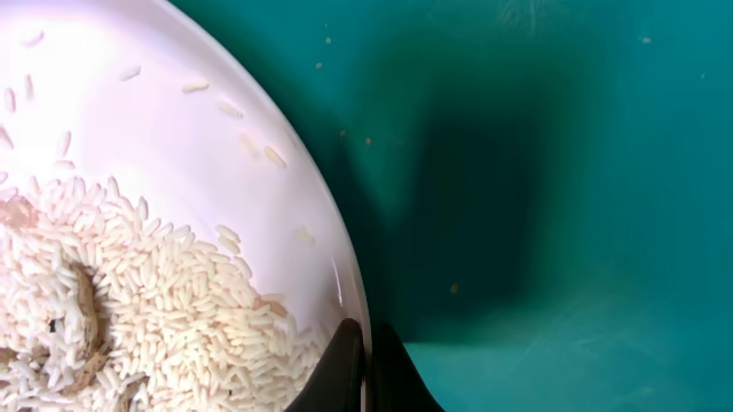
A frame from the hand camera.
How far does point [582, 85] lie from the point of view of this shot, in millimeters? 73
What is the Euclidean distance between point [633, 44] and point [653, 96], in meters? 0.011
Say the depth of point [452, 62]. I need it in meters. 0.078
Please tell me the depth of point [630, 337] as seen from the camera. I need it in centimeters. 8.5
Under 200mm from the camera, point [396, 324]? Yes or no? yes
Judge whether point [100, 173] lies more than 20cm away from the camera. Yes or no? no
